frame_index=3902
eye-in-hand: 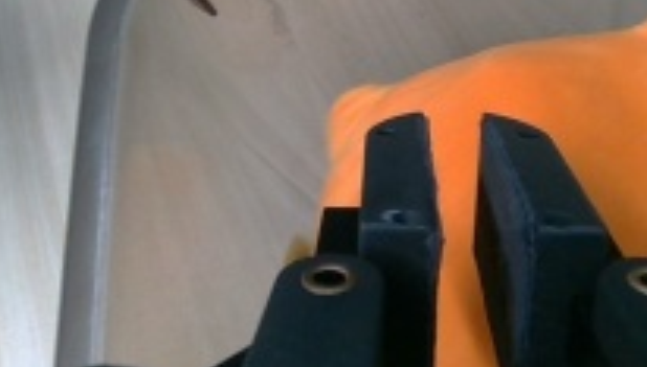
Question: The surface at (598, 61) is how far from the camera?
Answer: 12.5 cm

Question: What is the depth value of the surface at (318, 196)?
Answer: 26.3 cm

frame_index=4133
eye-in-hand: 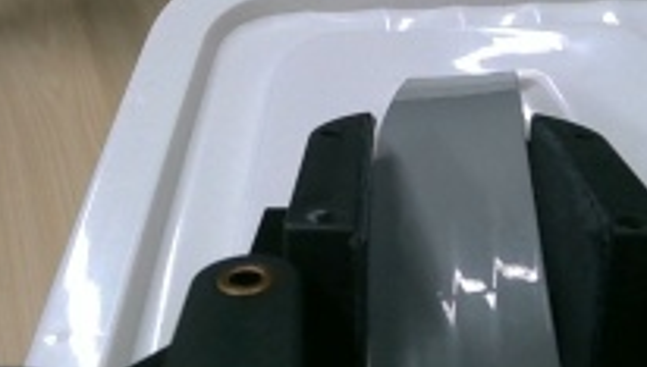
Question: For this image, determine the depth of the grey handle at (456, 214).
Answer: 8.6 cm

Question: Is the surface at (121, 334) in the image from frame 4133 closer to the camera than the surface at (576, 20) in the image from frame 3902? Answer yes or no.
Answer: yes

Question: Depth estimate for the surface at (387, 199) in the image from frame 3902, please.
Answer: 7.8 cm

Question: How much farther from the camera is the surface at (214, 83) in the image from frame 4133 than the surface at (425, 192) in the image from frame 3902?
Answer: 10.1 cm

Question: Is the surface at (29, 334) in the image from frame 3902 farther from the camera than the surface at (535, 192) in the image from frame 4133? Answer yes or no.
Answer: yes

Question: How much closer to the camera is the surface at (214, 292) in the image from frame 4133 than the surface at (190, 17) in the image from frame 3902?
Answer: 9.4 cm

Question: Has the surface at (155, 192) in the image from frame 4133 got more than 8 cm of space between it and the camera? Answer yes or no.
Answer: yes

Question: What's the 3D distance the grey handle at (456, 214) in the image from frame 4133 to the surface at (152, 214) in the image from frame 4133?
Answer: 8.0 cm

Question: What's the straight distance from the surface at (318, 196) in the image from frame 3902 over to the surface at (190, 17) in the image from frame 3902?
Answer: 11.3 cm

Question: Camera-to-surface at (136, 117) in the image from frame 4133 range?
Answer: 16.9 cm

